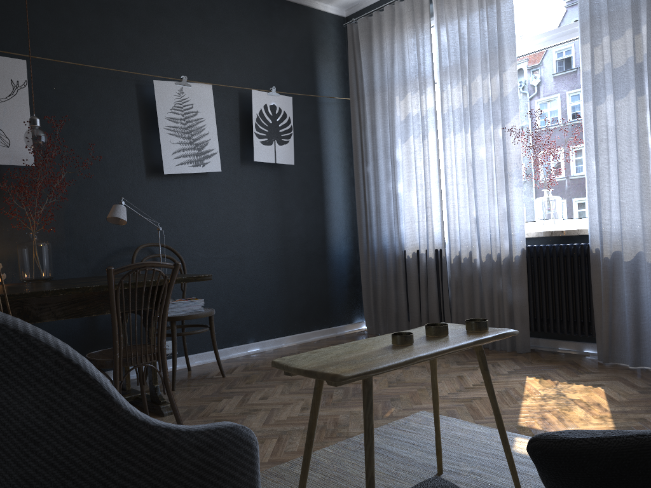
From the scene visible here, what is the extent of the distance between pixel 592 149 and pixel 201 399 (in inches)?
110

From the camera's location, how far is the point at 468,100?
4.12 m

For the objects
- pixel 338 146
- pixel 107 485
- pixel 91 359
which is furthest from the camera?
pixel 338 146

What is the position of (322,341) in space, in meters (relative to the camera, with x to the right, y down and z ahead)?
(-0.02, 0.76, 4.84)

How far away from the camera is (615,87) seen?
332cm

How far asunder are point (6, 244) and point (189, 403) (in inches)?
58.6

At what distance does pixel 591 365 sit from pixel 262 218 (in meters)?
2.63

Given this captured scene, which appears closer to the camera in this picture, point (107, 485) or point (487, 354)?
point (107, 485)

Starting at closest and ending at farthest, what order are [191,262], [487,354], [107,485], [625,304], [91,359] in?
[107,485] < [91,359] < [625,304] < [487,354] < [191,262]

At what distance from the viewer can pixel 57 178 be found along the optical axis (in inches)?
129

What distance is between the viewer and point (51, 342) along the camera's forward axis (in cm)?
80

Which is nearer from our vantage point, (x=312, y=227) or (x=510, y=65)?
(x=510, y=65)

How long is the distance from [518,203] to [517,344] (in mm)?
976

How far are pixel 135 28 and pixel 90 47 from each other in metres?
0.38

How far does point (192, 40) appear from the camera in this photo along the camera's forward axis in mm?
4248

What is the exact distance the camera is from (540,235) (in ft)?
12.8

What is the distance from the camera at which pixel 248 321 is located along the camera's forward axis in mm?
4511

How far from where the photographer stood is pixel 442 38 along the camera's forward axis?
4.24 m

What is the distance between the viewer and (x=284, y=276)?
15.6 feet

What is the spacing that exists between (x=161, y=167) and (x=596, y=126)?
290 cm

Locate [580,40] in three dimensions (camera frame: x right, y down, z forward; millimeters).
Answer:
(1585, -1320, 3509)

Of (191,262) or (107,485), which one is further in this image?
(191,262)

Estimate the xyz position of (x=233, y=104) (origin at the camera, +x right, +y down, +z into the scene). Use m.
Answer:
(-0.73, -1.18, 4.47)
